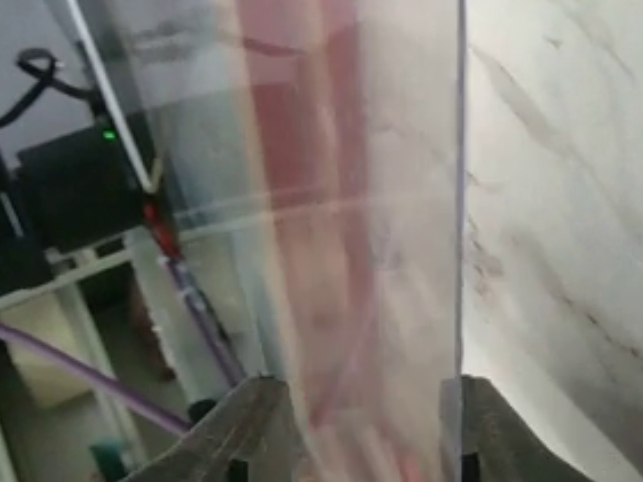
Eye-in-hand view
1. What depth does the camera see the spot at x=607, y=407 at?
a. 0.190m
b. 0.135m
b. 0.135m
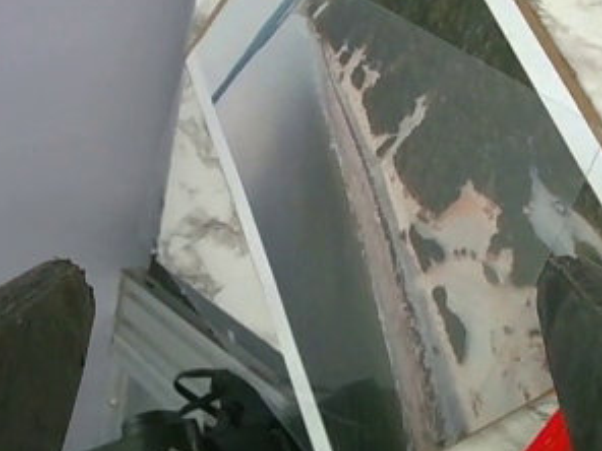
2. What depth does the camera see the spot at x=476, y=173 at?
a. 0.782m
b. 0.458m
b. 0.458m
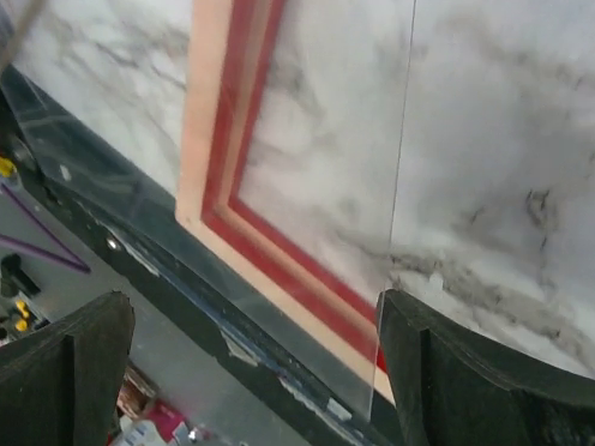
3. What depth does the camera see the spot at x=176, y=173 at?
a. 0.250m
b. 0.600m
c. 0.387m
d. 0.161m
a. 0.250m
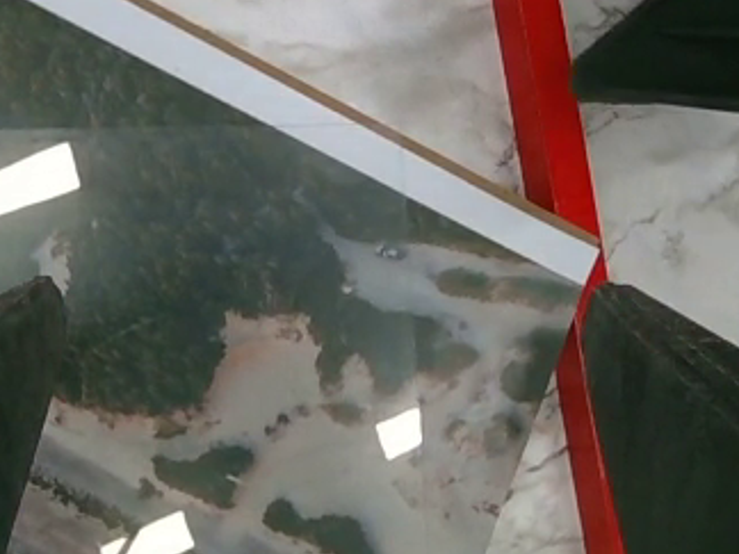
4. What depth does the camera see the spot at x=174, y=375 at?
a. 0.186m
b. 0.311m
b. 0.311m
